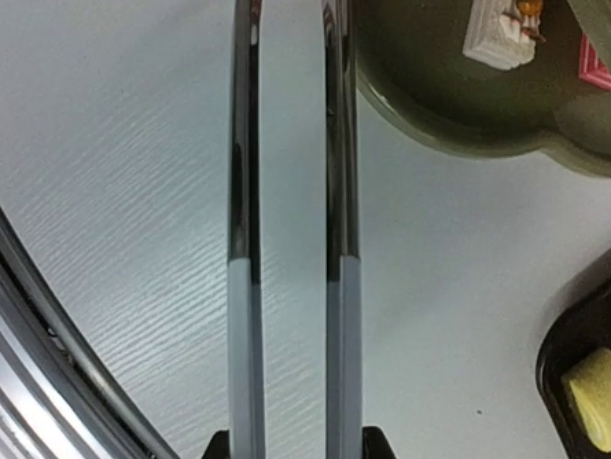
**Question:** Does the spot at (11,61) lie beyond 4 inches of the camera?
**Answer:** Yep.

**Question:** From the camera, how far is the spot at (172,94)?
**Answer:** 9.3 inches.

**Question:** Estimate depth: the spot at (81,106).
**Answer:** 9.3 inches.

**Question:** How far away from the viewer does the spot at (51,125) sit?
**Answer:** 9.4 inches.

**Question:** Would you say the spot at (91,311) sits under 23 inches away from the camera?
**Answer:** Yep.

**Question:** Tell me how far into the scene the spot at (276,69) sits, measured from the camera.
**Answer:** 9.3 inches.

